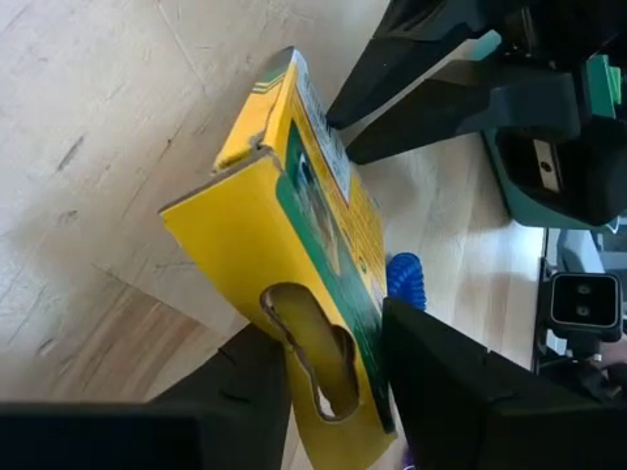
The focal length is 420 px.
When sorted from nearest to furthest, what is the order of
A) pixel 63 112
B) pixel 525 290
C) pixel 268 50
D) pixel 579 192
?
pixel 63 112 < pixel 268 50 < pixel 579 192 < pixel 525 290

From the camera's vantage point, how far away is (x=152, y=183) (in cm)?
10.3

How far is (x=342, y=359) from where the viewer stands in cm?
7.8

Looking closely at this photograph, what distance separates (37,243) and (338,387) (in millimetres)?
66

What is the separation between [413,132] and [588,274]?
0.267m

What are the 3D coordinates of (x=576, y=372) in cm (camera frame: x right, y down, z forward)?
(20.2, 10.6, 32.6)

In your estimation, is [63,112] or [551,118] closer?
[63,112]

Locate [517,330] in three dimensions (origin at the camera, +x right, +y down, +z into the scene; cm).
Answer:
(14.9, 7.0, 31.0)

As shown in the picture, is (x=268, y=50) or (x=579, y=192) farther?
(x=579, y=192)

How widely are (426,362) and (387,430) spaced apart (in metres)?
0.021

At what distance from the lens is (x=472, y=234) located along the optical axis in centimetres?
25.6

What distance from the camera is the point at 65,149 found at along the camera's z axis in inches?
3.47

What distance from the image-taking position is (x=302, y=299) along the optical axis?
0.072m

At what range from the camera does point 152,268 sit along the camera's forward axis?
10.1 cm

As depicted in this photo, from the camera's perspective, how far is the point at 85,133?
3.60 inches

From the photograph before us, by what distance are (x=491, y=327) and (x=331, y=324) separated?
228mm

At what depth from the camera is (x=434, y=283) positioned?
21.4 centimetres
